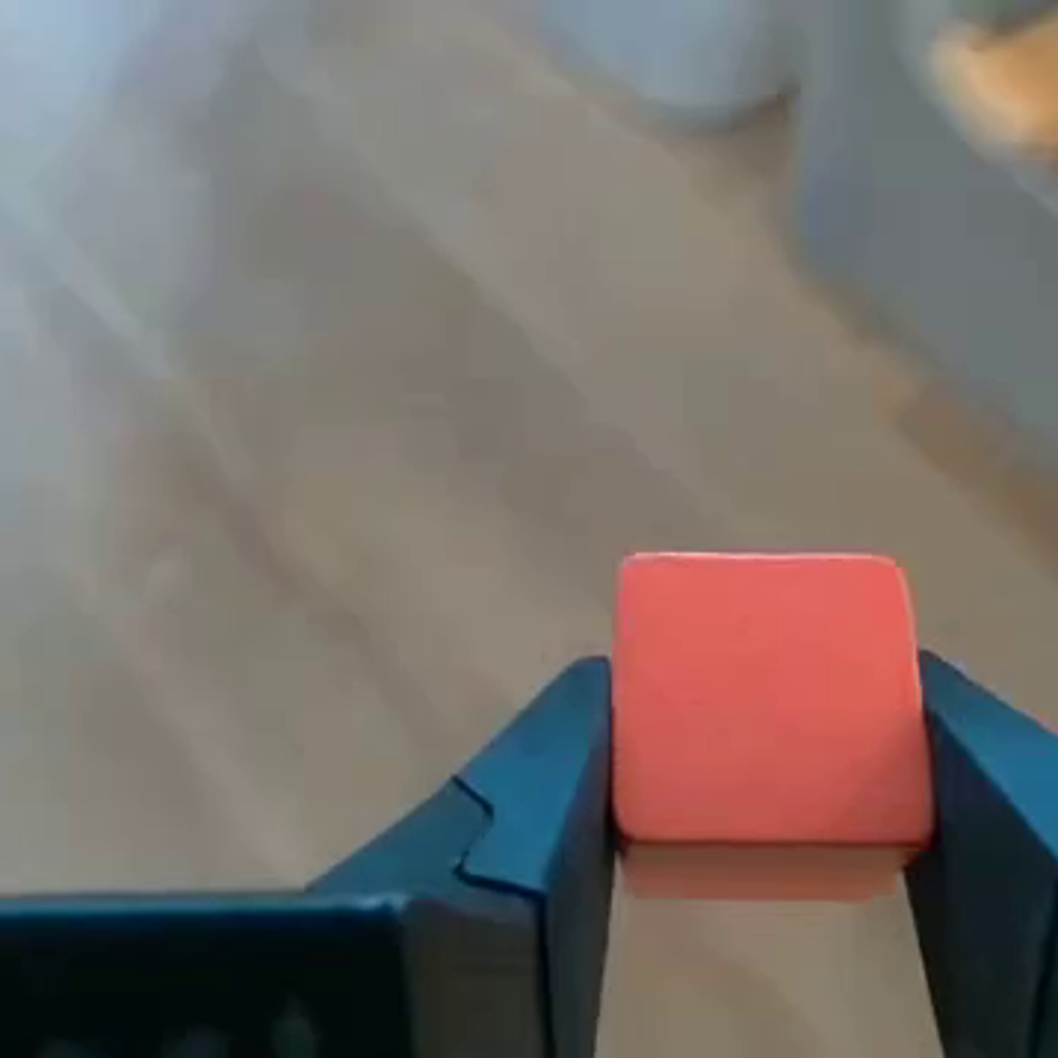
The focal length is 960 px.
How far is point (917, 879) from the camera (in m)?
0.087
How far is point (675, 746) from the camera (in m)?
0.088
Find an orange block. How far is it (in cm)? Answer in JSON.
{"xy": [769, 772], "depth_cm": 8.7}
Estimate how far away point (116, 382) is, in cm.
17.3
